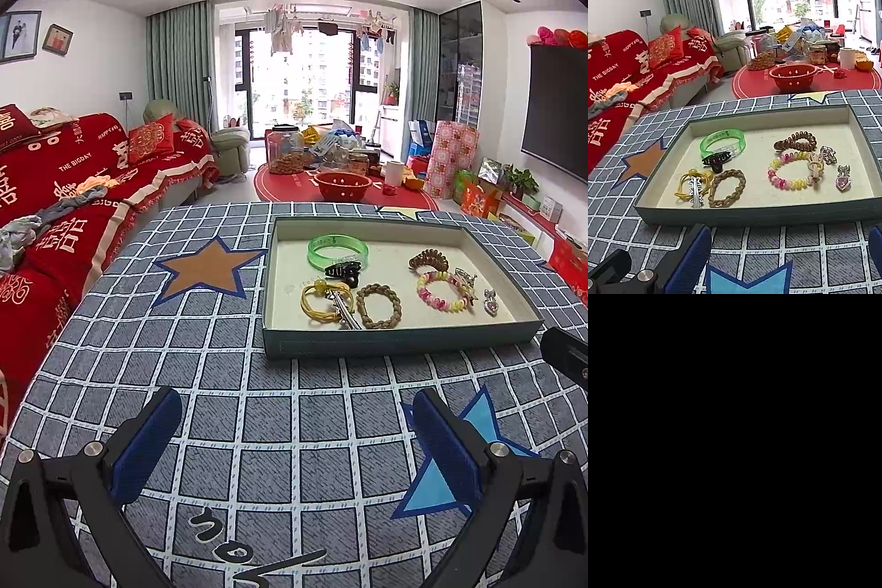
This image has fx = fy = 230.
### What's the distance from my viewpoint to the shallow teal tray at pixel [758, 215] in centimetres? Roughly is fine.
22

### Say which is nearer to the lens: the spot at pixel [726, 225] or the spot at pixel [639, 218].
spot at pixel [726, 225]

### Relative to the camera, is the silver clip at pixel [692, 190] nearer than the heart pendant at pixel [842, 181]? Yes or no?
No.

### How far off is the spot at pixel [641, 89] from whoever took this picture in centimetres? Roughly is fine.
146

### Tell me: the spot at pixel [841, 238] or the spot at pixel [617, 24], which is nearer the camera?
spot at pixel [841, 238]

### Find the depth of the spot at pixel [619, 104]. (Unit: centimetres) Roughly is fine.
125

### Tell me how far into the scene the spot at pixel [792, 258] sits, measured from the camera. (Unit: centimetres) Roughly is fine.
20

